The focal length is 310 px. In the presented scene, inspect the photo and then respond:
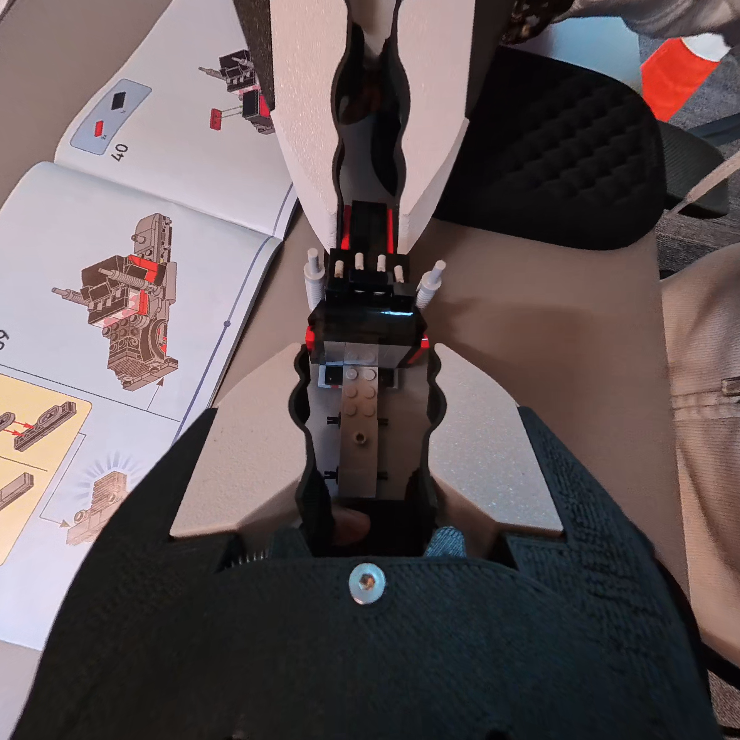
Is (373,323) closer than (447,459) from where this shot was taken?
No

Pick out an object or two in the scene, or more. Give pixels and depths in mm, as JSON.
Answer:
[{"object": "tan table", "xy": [532, 344], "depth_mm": 172}, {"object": "black chair seat", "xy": [560, 160], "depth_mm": 180}, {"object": "grey stem plate", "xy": [358, 436], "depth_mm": 135}, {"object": "open instruction booklet", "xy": [120, 280], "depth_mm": 154}]

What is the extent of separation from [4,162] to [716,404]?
390mm

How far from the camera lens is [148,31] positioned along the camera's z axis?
0.628 ft

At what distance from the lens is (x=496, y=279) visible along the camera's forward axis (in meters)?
0.18

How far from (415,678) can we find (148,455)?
0.14 metres

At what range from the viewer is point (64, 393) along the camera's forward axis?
0.14 meters

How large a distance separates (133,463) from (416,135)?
0.18 m

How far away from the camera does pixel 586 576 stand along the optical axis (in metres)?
0.05

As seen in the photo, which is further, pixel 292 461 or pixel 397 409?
pixel 397 409

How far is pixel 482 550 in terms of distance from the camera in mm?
65

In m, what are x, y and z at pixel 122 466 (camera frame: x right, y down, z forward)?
(-0.108, 0.042, 0.135)

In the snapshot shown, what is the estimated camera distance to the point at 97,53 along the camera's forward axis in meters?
0.18

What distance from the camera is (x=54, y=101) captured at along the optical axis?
0.17 metres

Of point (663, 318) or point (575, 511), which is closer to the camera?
point (575, 511)

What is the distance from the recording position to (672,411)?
172mm

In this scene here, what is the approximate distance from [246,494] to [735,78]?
2.50m

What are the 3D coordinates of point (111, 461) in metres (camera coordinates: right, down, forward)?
(-0.112, 0.040, 0.135)
